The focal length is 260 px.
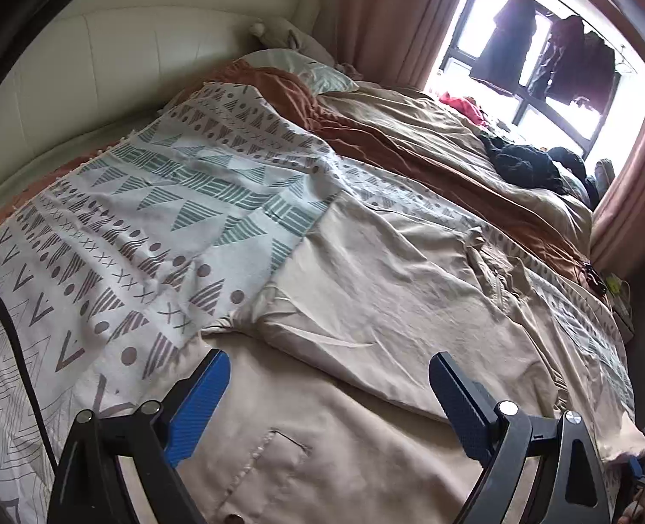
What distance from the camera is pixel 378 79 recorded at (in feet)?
3.444

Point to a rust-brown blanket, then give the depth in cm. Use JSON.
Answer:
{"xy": [311, 114], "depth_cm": 63.2}

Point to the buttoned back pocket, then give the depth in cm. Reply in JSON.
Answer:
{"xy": [269, 475], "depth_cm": 12.9}

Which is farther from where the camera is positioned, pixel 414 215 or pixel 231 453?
pixel 414 215

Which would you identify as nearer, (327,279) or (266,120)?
(327,279)

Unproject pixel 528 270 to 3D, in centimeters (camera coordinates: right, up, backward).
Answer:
(46.1, -1.1, -46.1)

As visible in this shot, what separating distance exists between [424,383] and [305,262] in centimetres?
17.8

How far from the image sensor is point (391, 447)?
16.0cm

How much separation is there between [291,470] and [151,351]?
139 millimetres

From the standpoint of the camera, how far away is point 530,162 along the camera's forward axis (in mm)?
758

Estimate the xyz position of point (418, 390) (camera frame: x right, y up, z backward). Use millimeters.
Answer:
(90, -119, -214)

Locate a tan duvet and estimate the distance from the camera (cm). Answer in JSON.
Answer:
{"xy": [415, 123], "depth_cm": 87.0}

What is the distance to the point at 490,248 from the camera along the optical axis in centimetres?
46.6

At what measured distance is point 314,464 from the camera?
141mm

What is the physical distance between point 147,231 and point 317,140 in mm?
399

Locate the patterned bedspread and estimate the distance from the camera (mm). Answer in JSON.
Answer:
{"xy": [127, 230], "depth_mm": 263}

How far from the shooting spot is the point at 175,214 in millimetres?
304

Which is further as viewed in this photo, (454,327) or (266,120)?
(266,120)

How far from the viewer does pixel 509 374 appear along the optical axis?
0.243m

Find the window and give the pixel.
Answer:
(539,92)

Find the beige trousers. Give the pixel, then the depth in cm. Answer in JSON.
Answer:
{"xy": [372, 290], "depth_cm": 30.0}

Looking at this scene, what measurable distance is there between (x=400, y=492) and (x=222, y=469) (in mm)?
130

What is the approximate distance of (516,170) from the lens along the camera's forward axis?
2.400 feet
